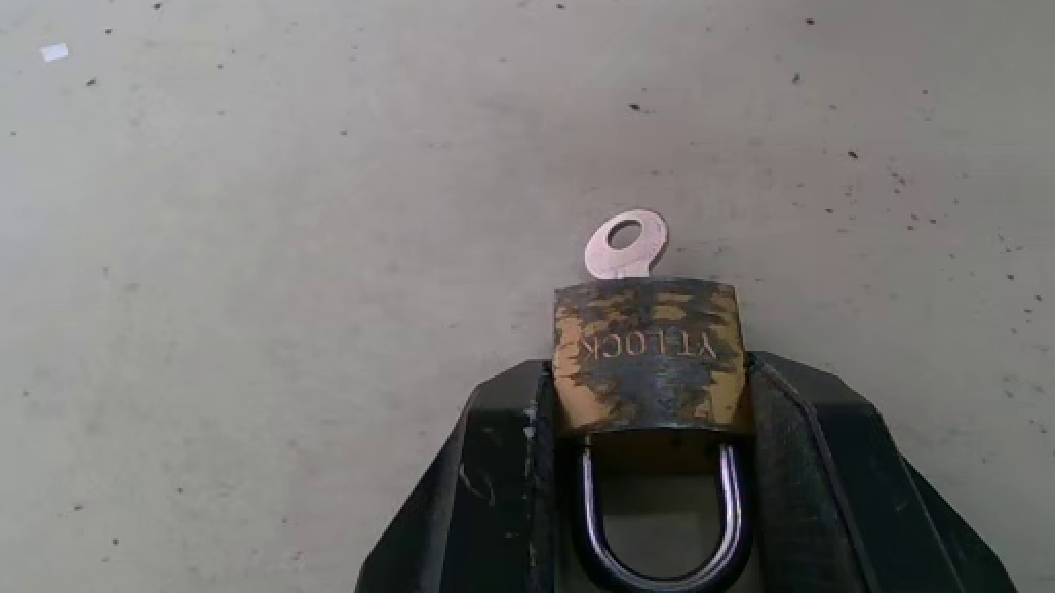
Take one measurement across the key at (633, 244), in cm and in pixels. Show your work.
Real size ≈ 1.1 cm
Edges: (588, 244), (666, 244)
Size in pixels = 666 - 588 = 78 px
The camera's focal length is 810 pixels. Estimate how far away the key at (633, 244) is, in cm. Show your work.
Distance from the camera = focal length · real size / size in pixels = 810 · 1.1 / 78 = 11.4 cm
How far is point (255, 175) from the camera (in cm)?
13.2
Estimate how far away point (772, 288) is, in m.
0.114
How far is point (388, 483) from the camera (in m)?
0.097
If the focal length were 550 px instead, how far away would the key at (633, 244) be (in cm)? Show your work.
Distance from the camera = focal length · real size / size in pixels = 550 · 1.1 / 78 = 7.8 cm
